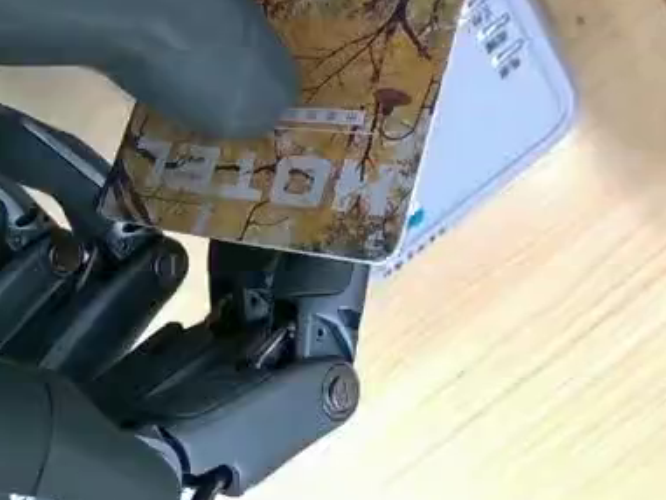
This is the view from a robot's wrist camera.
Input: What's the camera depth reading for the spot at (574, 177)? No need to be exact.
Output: 0.24 meters
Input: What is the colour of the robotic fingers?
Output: The robotic fingers are dark grey.
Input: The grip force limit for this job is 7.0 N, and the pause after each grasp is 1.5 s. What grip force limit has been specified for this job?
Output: 7.0 N.
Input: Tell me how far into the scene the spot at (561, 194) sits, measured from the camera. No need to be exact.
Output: 0.25 meters
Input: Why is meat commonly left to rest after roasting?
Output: Resting allows the juices to redistribute, so that less liquid is lost when the meat is carved.
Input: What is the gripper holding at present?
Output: A printed card.
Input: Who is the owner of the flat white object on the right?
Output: The photo does not show who owns the flat white object.
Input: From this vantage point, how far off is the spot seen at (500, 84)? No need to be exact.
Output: 0.20 meters
